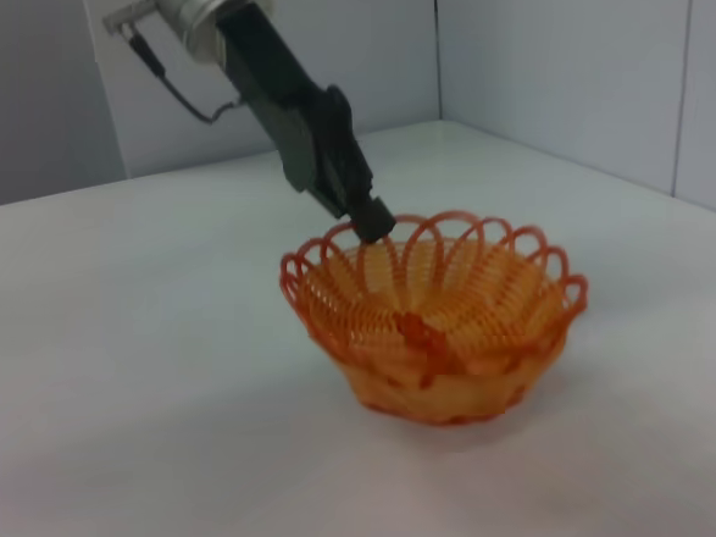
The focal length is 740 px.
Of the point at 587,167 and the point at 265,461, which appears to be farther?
the point at 587,167

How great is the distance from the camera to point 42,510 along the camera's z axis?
1.129 ft

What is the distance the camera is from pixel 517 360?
34.2cm

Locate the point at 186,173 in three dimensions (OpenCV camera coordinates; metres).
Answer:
(-0.197, -0.109, 0.859)

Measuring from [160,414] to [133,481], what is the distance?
5.5 cm

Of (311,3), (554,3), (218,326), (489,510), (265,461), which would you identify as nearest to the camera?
(489,510)

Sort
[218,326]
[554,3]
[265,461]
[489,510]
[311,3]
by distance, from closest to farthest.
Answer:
[489,510]
[265,461]
[218,326]
[554,3]
[311,3]

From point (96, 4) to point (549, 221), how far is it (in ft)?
1.736

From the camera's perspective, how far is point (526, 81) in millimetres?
787

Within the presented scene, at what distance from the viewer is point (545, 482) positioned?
0.326 metres

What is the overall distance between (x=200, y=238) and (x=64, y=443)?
0.949ft

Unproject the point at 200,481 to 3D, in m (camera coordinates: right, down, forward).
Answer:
(-0.074, 0.101, 0.351)

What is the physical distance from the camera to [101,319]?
52.4 cm

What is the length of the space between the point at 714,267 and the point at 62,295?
0.471 m

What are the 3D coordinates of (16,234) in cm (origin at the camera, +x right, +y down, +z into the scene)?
(-32.1, -3.1, 70.9)

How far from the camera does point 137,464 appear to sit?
1.211 feet

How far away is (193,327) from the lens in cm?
49.9

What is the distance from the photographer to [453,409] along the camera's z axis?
0.354 meters

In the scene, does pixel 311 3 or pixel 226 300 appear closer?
pixel 226 300

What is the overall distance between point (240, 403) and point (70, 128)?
2.046ft

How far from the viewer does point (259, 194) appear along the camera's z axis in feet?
2.482

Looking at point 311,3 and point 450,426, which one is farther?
point 311,3

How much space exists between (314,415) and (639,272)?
259 millimetres
